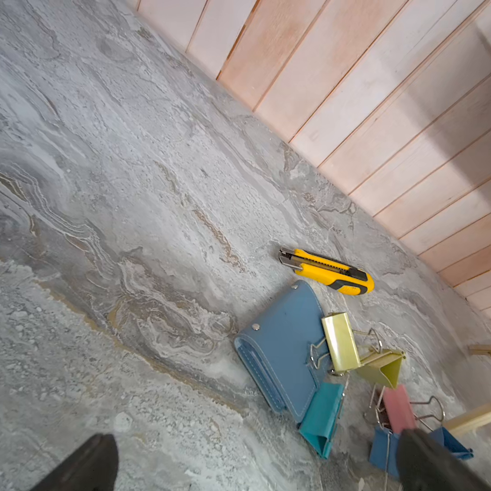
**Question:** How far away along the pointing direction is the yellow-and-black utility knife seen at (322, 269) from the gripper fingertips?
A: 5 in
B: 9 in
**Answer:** B: 9 in

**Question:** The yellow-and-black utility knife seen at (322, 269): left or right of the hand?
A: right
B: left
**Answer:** A: right

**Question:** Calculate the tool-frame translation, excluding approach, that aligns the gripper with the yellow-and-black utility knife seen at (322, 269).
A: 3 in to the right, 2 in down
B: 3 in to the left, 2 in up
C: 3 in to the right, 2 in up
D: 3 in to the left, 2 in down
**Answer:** A: 3 in to the right, 2 in down

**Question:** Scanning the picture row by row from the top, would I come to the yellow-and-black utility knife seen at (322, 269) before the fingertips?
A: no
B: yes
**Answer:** B: yes

